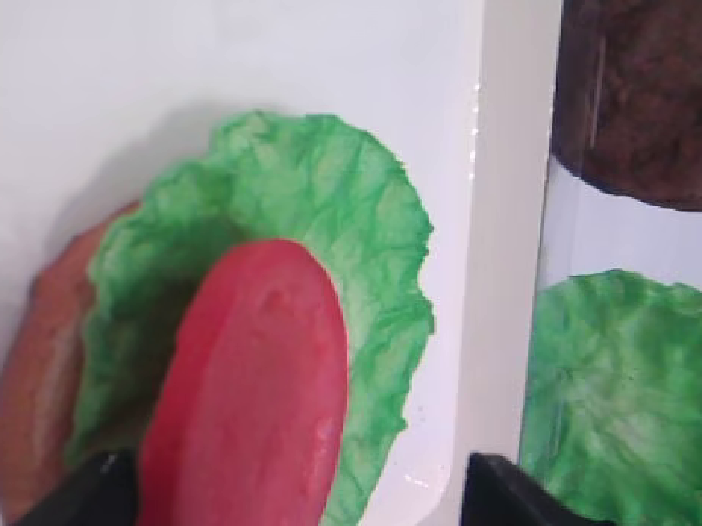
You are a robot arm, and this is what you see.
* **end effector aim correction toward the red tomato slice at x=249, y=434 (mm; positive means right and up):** [-9, 1]
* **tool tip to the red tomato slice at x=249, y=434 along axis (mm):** 13
